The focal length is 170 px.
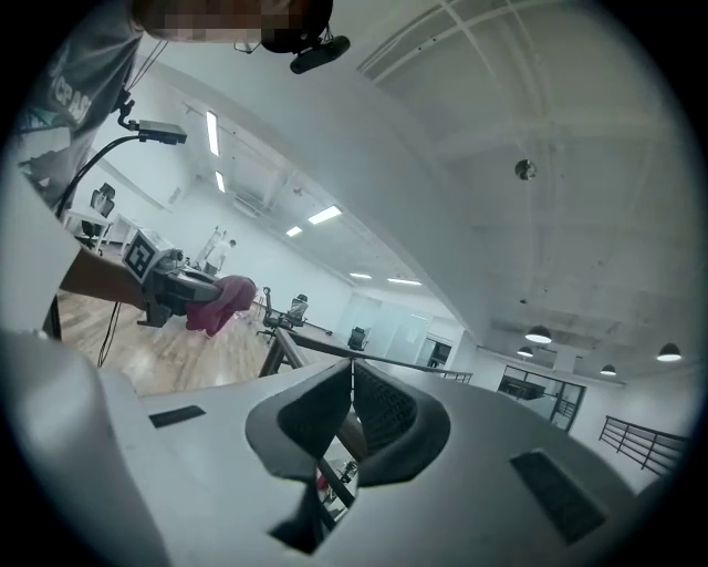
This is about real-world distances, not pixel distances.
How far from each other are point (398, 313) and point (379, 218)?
16.330 feet

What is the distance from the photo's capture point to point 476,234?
2.729 meters

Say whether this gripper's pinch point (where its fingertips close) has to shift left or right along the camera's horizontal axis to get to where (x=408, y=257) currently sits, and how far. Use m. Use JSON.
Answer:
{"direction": "right", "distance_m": 0.615}

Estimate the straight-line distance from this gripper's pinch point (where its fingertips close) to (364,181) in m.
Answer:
1.517

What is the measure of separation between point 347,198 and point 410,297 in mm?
5224

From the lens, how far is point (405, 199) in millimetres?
1624

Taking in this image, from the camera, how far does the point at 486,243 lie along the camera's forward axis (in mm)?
2758

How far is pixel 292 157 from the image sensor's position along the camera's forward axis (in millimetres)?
1040

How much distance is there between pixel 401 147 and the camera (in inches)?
61.13

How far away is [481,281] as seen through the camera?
3639mm

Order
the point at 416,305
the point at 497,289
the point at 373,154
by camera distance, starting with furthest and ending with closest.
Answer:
the point at 416,305, the point at 497,289, the point at 373,154

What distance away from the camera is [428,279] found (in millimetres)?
2121

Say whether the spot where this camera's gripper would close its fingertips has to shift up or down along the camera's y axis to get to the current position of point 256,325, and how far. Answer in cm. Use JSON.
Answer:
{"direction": "down", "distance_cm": 110.1}

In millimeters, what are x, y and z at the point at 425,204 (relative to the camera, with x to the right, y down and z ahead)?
(864, -930, 1846)

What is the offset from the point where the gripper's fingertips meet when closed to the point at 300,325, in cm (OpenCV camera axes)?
(-152.4, 120.3, 444.7)

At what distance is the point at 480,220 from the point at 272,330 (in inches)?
190.36

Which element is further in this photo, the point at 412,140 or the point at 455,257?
the point at 455,257

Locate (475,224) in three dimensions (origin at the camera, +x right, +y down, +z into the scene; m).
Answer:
(2.148, -1.006, 2.521)

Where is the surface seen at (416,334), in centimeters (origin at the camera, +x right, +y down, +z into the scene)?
(199.1, 173.5, 504.6)

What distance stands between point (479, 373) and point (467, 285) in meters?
5.177

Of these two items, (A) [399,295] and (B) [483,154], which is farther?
(A) [399,295]

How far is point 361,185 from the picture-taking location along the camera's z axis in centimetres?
129.8

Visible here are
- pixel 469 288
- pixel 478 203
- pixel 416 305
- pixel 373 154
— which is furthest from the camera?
pixel 416 305

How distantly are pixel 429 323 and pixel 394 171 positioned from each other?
4.666 meters

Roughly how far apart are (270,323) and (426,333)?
4376 millimetres

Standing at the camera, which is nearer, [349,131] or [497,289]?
[349,131]

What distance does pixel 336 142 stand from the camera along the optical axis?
3.682ft
